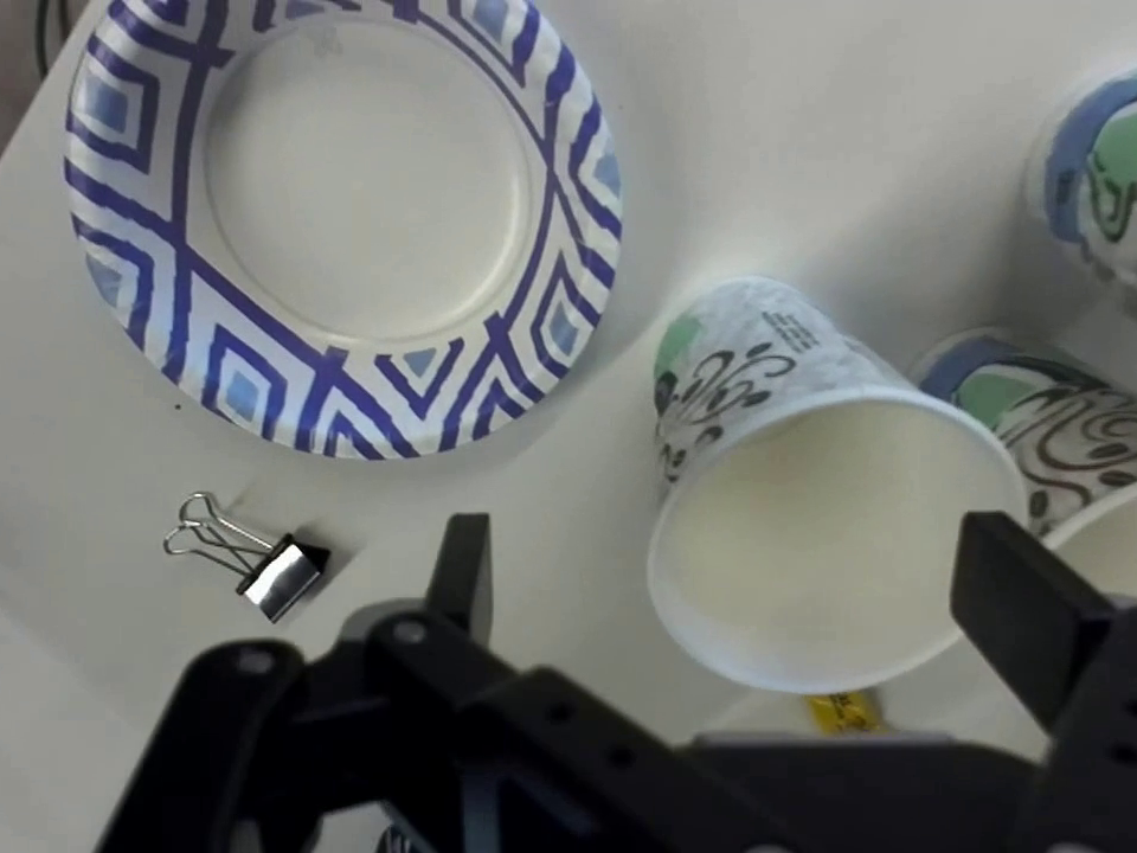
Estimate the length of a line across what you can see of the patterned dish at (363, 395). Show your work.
Physical span ≈ 14.8 cm
Edge pixels: (75, 229), (621, 229)
Span in pixels = 621 - 75 = 546 px
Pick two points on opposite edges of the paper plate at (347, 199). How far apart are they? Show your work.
Physical span ≈ 14.8 cm
Edge pixels: (75, 229), (621, 229)
Span in pixels = 621 - 75 = 546 px
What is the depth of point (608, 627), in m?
0.363
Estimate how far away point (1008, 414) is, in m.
0.250
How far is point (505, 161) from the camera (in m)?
0.262
